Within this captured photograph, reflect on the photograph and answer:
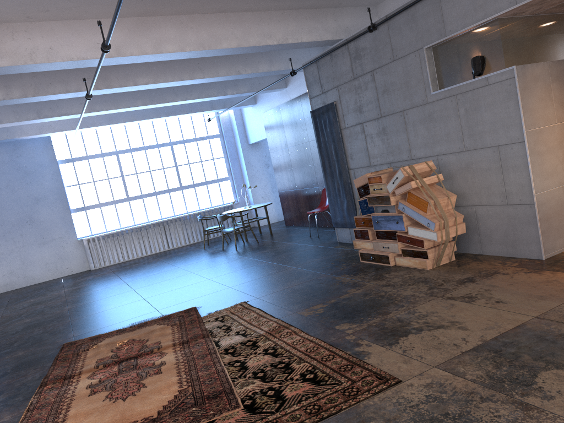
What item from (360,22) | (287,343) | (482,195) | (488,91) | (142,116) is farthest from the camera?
(142,116)

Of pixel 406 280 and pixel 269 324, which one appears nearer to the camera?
pixel 269 324

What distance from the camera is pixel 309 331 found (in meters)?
4.71

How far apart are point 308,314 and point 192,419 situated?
2.08 meters

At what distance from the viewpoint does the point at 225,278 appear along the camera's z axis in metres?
8.13

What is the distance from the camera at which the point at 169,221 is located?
13836mm

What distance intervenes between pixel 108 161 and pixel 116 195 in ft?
3.09

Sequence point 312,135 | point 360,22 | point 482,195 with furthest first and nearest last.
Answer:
point 312,135
point 360,22
point 482,195

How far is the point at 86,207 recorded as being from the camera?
13147mm

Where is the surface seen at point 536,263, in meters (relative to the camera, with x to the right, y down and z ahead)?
(2.57, 0.45, 5.36)

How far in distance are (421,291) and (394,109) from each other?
2.97 meters

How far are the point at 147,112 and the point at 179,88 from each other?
2000 millimetres

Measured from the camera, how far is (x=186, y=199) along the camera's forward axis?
14.4 m

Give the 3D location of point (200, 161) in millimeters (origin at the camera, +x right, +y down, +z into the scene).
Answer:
(-3069, -1826, 14585)

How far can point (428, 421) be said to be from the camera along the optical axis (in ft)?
9.22

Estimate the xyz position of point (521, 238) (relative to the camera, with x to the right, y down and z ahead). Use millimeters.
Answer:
(2524, 185, 5633)

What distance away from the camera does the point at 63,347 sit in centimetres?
588

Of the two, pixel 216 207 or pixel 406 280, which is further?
pixel 216 207

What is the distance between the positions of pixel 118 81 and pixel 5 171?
6.01 m

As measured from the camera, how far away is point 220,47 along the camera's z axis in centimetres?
710

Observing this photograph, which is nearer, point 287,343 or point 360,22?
point 287,343

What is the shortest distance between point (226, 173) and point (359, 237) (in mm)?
8413

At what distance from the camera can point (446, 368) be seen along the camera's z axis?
11.1 feet
